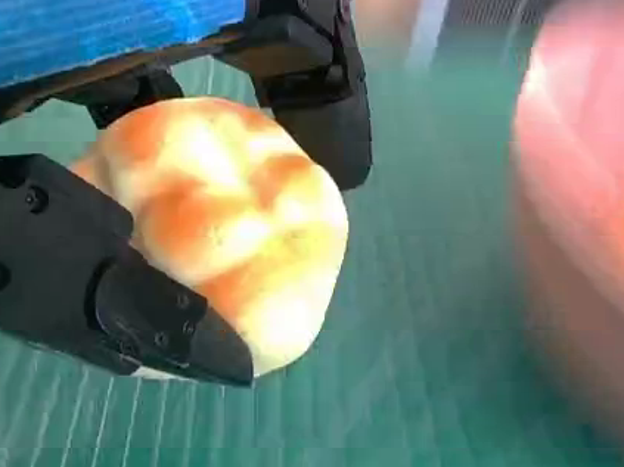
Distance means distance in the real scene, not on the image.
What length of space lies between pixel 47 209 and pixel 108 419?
0.127 m

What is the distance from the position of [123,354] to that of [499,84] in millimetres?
309

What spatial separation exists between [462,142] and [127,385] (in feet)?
0.666

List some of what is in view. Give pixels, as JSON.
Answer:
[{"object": "round bread roll", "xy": [219, 224]}]

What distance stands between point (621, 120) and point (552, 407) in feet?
0.368

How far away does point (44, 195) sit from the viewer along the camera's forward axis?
7.9 cm

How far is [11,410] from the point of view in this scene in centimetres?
18.4

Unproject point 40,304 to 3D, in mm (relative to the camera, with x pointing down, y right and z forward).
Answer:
(10, -38, 78)

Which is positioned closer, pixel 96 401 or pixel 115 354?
pixel 115 354

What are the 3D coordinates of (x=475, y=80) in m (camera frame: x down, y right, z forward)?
(-0.091, 0.096, 0.345)

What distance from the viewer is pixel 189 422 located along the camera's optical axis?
0.189 metres

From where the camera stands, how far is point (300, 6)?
0.354ft

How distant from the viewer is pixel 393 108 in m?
0.319

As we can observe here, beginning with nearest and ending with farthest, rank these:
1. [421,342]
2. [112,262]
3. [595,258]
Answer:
[112,262]
[595,258]
[421,342]

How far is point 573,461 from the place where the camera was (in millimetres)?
196

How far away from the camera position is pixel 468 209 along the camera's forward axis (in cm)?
27.0

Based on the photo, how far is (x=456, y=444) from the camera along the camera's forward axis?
0.640 ft

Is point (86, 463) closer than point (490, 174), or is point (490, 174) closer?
point (86, 463)
